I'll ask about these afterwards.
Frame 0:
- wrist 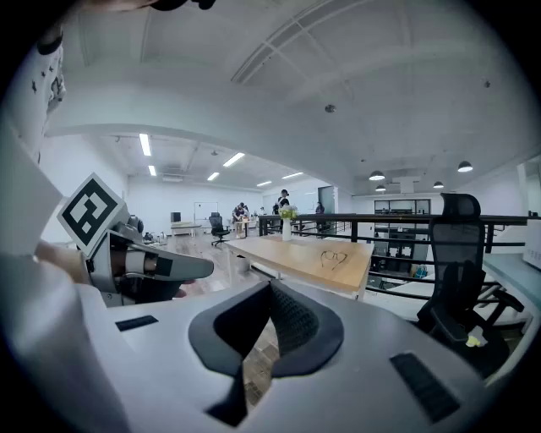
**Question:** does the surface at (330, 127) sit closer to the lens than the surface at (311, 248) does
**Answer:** no

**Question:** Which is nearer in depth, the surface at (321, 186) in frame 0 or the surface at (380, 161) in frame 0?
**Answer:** Looking at the surface at (321, 186) in frame 0 and the surface at (380, 161) in frame 0, the camera sits closer to the surface at (380, 161) in frame 0.

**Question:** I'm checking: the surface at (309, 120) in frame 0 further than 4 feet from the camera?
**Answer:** yes

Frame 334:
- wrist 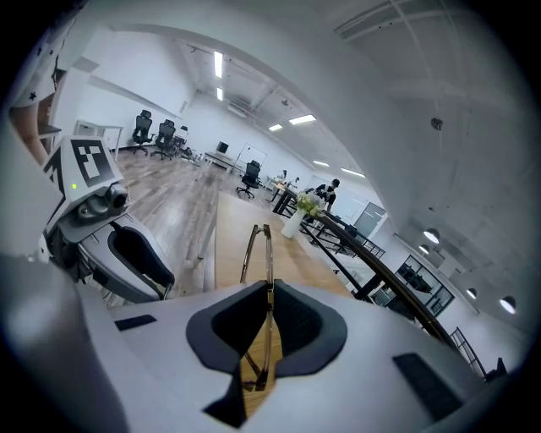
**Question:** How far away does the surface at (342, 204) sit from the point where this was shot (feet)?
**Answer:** The z-distance from the camera to the surface at (342, 204) is 17.0 feet.

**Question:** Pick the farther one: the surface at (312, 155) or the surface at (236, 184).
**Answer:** Between the surface at (236, 184) and the surface at (312, 155), the one that lies farther from the camera is the surface at (312, 155).

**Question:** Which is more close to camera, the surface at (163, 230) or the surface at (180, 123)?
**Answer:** The surface at (163, 230) and the surface at (180, 123) differ in depth, and the closer of them is the surface at (163, 230).

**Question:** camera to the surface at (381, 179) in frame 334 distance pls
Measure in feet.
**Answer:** The surface at (381, 179) in frame 334 has a depth from the camera of 8.0 feet.

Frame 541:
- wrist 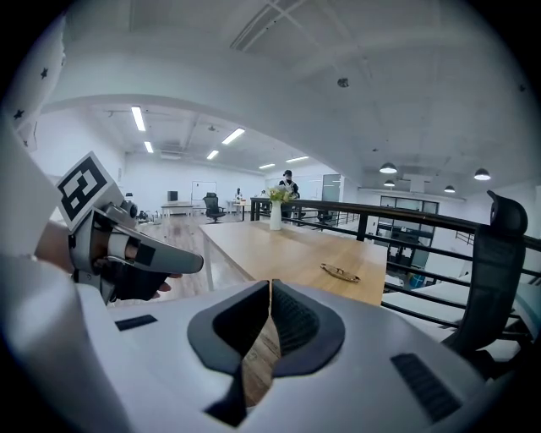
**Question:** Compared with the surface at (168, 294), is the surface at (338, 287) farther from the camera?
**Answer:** no

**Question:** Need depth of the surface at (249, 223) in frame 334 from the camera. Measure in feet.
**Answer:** Measured from the camera, the surface at (249, 223) in frame 334 is 2.6 feet away.

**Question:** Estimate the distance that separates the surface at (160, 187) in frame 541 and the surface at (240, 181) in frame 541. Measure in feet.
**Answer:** The surface at (240, 181) in frame 541 lies at a distance from the surface at (160, 187) in frame 541 of about 12.3 feet.

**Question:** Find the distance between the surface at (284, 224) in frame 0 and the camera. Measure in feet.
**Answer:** The camera sees the surface at (284, 224) in frame 0 at a depth of 4.3 feet.

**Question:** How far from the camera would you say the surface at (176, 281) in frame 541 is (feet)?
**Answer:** The distance from the camera to the surface at (176, 281) in frame 541 is 4.1 feet.

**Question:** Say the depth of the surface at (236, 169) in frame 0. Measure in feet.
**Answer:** In camera coordinates, the surface at (236, 169) in frame 0 has a depth of 19.0 feet.

